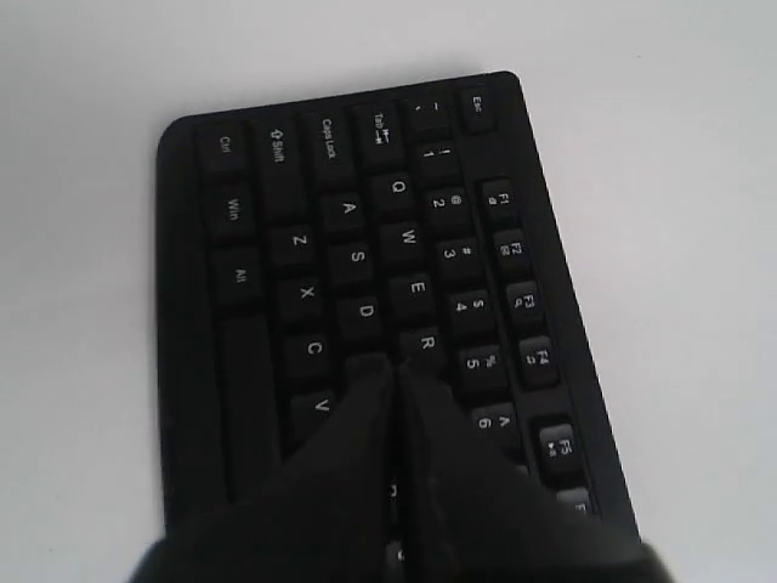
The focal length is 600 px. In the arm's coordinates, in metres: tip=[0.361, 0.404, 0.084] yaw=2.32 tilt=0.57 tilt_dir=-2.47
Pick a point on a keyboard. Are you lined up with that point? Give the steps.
Keyboard: at (333, 230)
Going straight down, the gripper lands at: (372, 419)
Offset right in the image: about -0.016 m
Offset up in the image: about 0.064 m
Image right, in the arm's axes = (cos(yaw), sin(yaw)) = (cos(2.32), sin(2.32)) = (-0.681, 0.732)
Image up, in the arm's axes = (-sin(yaw), cos(yaw)) = (-0.732, -0.681)
Move = offset right * image right + offset up * image up = -0.016 * (-0.681, 0.732) + 0.064 * (-0.732, -0.681) = (-0.036, -0.055) m
New position = tip + move = (0.361, 0.404) + (-0.036, -0.055) = (0.325, 0.349) m
Length of the move = sqrt((-0.036)^2 + (-0.055)^2) = 0.066 m
Lined up (within 0.02 m)? 0.066 >= 0.02, so no
